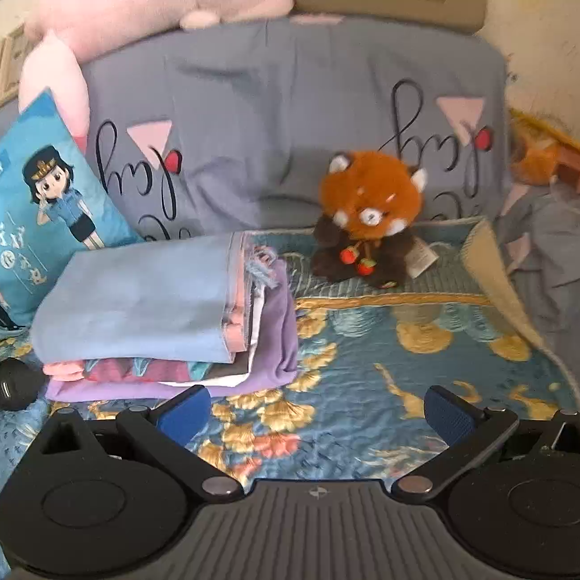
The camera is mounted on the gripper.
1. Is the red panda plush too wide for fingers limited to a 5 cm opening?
yes
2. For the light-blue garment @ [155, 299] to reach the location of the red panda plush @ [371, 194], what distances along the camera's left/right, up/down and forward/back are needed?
right 27.7 cm; up 14.5 cm; forward 4.9 cm
